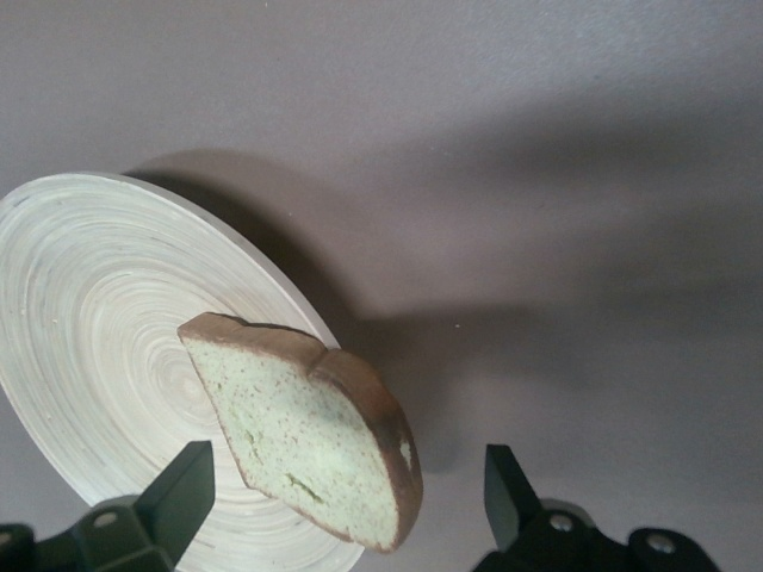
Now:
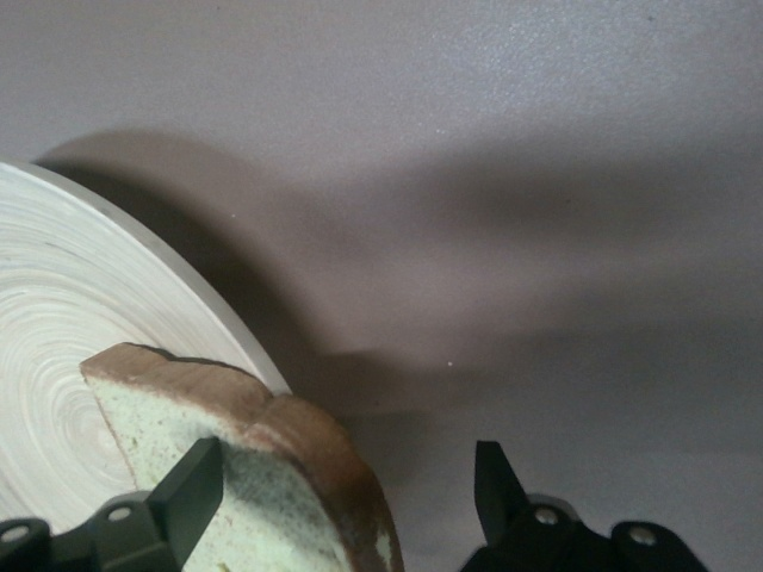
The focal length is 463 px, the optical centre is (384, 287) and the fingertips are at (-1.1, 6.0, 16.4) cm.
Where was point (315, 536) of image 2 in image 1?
[359, 442]
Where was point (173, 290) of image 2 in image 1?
[252, 273]
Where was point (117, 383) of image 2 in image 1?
[208, 342]
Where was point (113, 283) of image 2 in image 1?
[202, 267]
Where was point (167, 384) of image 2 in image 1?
[249, 342]
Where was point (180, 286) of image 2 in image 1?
[258, 270]
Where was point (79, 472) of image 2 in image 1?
[168, 412]
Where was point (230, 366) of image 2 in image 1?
[294, 329]
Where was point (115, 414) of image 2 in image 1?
[204, 365]
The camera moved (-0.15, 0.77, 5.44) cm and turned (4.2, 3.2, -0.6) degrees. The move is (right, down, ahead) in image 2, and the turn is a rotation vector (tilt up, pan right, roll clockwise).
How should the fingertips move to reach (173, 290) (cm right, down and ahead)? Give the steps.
Match in image 1: (252, 273)
Lens distortion: small
With the camera's turn undone = (252, 273) rotated by (-4.2, -3.2, 0.6) degrees = (223, 305)
Parallax in x = 223 - 173 = 50 px
Pixels from centre = 223 - 384 = -161 px
Depth = (focal length * move right - pixels from centre * move ahead) / parallax = (463 * (-0.15) - (-161) * 5.44) / 50 = (-69.45 - (-875.84)) / 50 = 806.39 / 50 = 16.1 cm
Right of the camera = (x - centre x) * depth / focal length = (173 - 384) * 16.1 / 463 = -7.3 cm
Down from the camera = (y - centre y) * depth / focal length = (290 - 287) * 16.1 / 463 = 0.1 cm
From the fingertips = (right, down, depth) - fingertips = (-7.3, 0.1, 16.1) - (-1.1, 6.0, 16.4) = (-6.2, -5.9, -0.3) cm
If I closed now, would that point be between the fingertips? no
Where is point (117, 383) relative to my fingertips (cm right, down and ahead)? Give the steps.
Match in image 1: (208, 342)
Lens distortion: small
With the camera's turn undone = (208, 342) rotated by (-4.2, -3.2, 0.6) degrees = (175, 376)
Parallax in x = 175 - 117 = 58 px
Pixels from centre = 175 - 384 = -209 px
Depth = (focal length * move right - pixels from centre * move ahead) / parallax = (463 * (-0.15) - (-209) * 5.44) / 58 = (-69.45 - (-1136.96)) / 58 = 1067.51 / 58 = 18.4 cm
Right of the camera = (x - centre x) * depth / focal length = (117 - 384) * 18.4 / 463 = -10.6 cm
Down from the camera = (y - centre y) * depth / focal length = (383 - 287) * 18.4 / 463 = 3.8 cm
From the fingertips = (right, down, depth) - fingertips = (-10.6, 3.8, 18.4) - (-1.1, 6.0, 16.4) = (-9.5, -2.2, 2.0) cm
If I closed now, would that point be between the fingertips? no
